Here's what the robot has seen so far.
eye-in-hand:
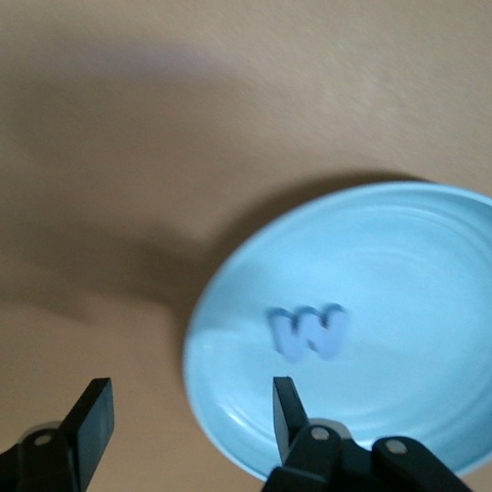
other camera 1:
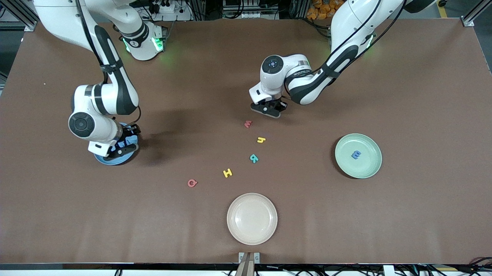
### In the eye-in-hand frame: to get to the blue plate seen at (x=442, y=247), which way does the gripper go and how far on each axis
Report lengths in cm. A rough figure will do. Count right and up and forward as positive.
[+12, +6, +4]

